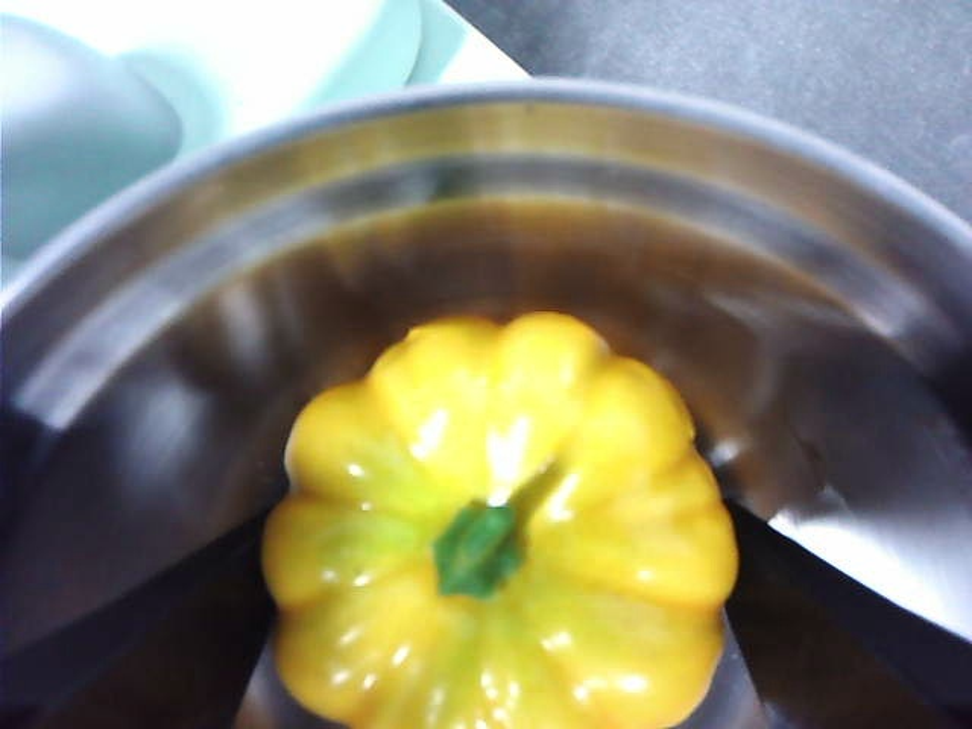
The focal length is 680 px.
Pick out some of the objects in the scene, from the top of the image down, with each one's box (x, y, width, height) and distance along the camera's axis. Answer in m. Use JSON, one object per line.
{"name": "light green plastic object", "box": [0, 0, 422, 152], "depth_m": 0.125}
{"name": "light green plastic object", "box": [0, 15, 181, 266], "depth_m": 0.104}
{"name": "stainless steel bowl", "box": [2, 82, 970, 571], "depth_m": 0.093}

